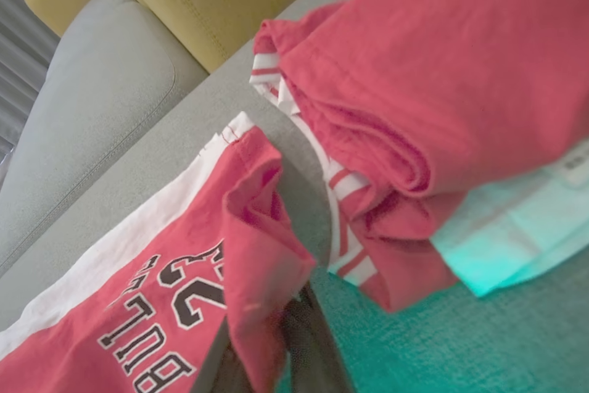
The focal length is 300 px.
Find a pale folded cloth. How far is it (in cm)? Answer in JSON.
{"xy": [554, 208], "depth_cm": 8.6}
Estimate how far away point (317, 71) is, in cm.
12.5
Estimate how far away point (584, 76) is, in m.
0.082
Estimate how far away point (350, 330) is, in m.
0.111
